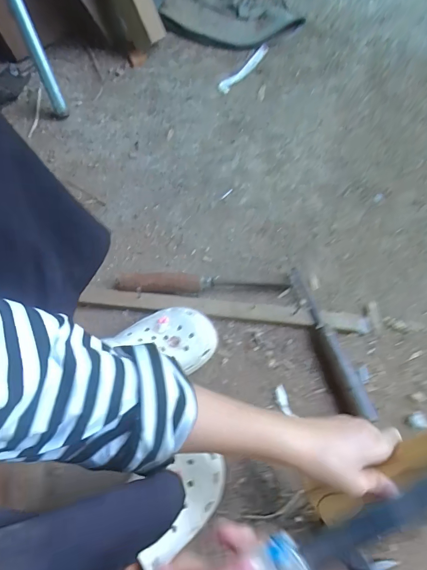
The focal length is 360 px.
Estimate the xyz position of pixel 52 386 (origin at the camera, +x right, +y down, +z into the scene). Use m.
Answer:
(-0.102, 0.064, 0.227)

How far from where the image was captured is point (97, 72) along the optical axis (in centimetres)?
79.4

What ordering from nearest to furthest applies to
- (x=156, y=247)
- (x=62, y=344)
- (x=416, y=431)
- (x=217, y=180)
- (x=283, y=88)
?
(x=62, y=344)
(x=416, y=431)
(x=156, y=247)
(x=217, y=180)
(x=283, y=88)

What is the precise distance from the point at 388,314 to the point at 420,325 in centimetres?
4.8

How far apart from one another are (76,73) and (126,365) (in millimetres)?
812

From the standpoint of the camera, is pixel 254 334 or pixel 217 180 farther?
pixel 217 180

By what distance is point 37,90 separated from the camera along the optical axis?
77.1 centimetres

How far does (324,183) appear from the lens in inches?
26.57

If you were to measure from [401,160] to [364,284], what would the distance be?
28.5cm

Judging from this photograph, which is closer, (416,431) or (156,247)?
(416,431)

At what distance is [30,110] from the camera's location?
77.2cm

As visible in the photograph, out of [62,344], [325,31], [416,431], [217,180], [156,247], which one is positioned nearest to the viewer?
[62,344]

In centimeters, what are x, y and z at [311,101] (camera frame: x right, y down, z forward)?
(20.4, -38.2, 76.6)

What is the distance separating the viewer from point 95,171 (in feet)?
2.258

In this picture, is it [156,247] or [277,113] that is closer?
[156,247]

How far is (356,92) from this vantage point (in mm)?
781

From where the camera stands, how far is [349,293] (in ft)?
1.886

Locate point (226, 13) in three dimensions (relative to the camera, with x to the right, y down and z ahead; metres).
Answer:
(0.030, -0.643, 0.865)

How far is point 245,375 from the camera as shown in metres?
0.527

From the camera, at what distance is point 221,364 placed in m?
0.531

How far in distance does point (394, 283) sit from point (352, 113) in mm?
385

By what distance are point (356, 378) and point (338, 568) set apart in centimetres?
21.7

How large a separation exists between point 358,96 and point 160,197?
1.581 ft
